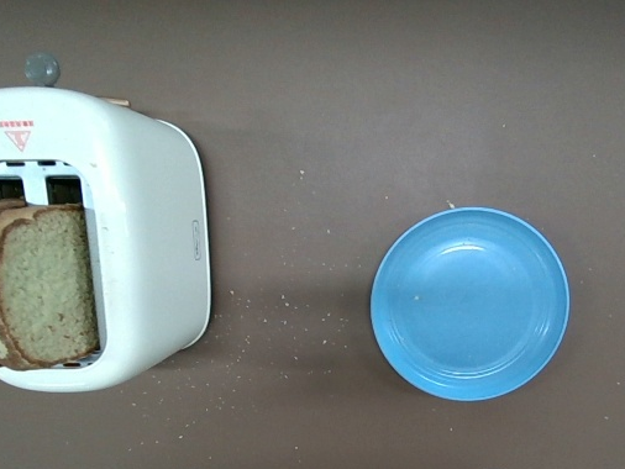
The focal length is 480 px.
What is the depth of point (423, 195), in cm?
48.6
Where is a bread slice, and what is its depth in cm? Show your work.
Location: (36, 321)
Endpoints: (22, 209), (40, 366)
Size in pixels = sqrt((40 - 22)^2 + (366 - 209)^2) = 158 px
True size: about 10.0 cm
Distance from the camera = focal length * true size / size in pixels = 480 * 10.0 / 158 = 30.4 cm
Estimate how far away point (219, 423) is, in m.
0.534
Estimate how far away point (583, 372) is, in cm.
51.8
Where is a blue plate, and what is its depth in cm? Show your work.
Location: (472, 293)
Endpoints: (371, 304), (568, 304)
Size in pixels = 568 - 371 = 197 px
True size: about 19.9 cm
Distance from the camera = focal length * true size / size in pixels = 480 * 19.9 / 197 = 48.5 cm
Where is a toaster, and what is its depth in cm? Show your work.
Location: (52, 145)
Endpoints: (82, 94), (102, 387)
Size in pixels = sqrt((102 - 82)^2 + (387 - 94)^2) = 294 px
True size: about 21.1 cm
Distance from the camera = focal length * true size / size in pixels = 480 * 21.1 / 294 = 34.4 cm
